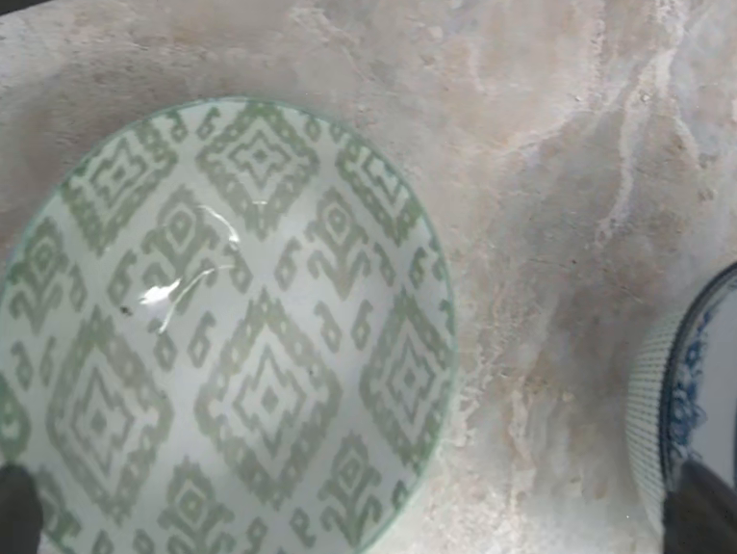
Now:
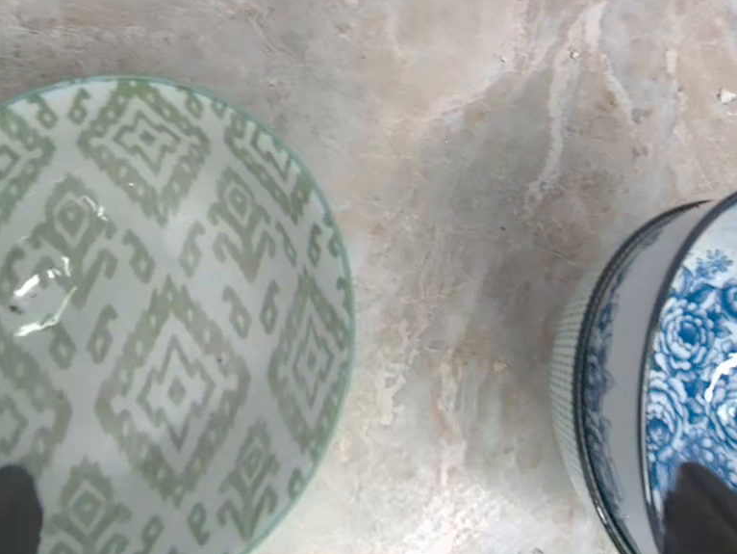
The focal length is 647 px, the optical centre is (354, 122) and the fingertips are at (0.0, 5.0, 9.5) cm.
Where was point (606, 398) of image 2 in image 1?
[696, 433]
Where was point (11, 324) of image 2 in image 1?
[121, 324]
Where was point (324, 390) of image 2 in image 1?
[425, 407]
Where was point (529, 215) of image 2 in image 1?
[599, 251]
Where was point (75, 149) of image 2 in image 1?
[193, 163]
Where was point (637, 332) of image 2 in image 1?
[732, 372]
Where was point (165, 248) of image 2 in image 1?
[263, 261]
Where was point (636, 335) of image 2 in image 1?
[731, 375]
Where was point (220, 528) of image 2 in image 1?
[326, 533]
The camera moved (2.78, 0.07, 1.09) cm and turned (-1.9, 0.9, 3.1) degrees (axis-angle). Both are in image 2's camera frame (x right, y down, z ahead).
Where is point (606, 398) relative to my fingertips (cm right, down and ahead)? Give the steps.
Same point in image 1: (696, 433)
Lens distortion: small
With the camera's turn undone = (696, 433) rotated by (1.9, -0.9, -3.1) degrees = (694, 386)
Parallax in x = 694 - 606 = 88 px
Pixels from centre = 694 - 354 = 340 px
Depth = (focal length × move right - pixels from centre × move ahead) / parallax = (647 × 2.78 - 340 × 1.09) / 88 = (1798.66 - 370.6) / 88 = 1428.06 / 88 = 16.2 cm
Right of the camera ≈ 6.3 cm
Down from the camera ≈ 6.5 cm
Offset = (right, down, depth) - fingertips = (6.3, 6.5, 16.2) - (0.0, 5.0, 9.5) = (6.3, 1.5, 6.7) cm
Between the fingers? no
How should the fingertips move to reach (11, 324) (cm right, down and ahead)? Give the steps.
Same point in image 1: (121, 324)
Lens distortion: small
With the camera's turn undone = (121, 324) rotated by (1.9, -0.9, -3.1) degrees = (123, 314)
Parallax in x = 123 - 11 = 112 px
Pixels from centre = 123 - 354 = -231 px
Depth = (focal length × move right - pixels from centre × move ahead) / parallax = (647 × 2.78 - (-231) × 1.09) / 112 = (1798.66 - (-251.79)) / 112 = 2050.45 / 112 = 18.3 cm
Right of the camera ≈ -9.7 cm
Down from the camera ≈ 5.3 cm
Offset = (right, down, depth) - fingertips = (-9.7, 5.3, 18.3) - (0.0, 5.0, 9.5) = (-9.7, 0.3, 8.8) cm
Between the fingers? no
